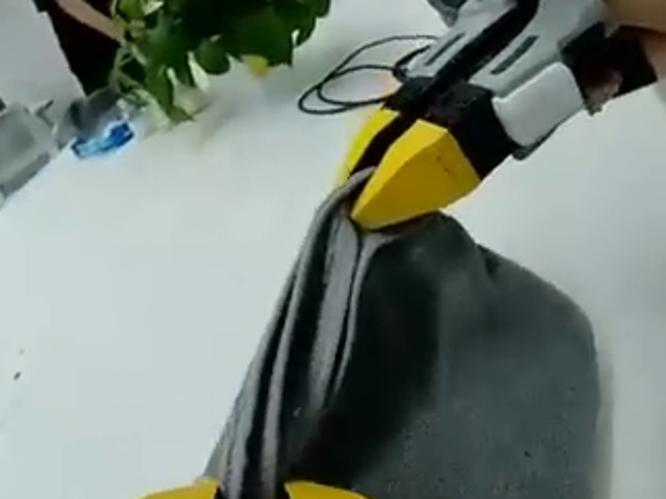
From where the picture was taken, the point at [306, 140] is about 511 mm away.
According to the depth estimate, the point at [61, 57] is 2419 mm from the camera.
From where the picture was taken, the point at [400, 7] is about 919 mm away.
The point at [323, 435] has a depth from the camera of 131 mm.
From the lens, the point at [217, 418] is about 256 mm away.
